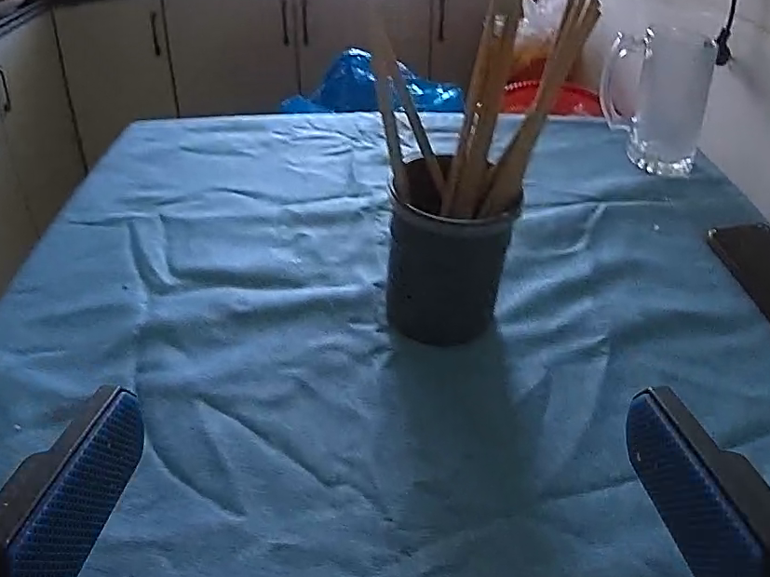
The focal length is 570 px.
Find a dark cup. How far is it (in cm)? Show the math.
Position in the image: (445, 270)
Edge pixels: (391, 243), (502, 271)
Apparent span = sqrt((502 - 391)^2 + (271 - 243)^2) = 114 px
Physical span ≈ 7.1 cm
Distance = focal length * physical span / apparent span = 570 * 7.1 / 114 = 35.5 cm
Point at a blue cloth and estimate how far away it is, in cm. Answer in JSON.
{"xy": [378, 564], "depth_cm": 24.2}
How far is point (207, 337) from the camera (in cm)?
37.0
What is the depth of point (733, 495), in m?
0.07
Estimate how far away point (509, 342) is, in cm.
37.4
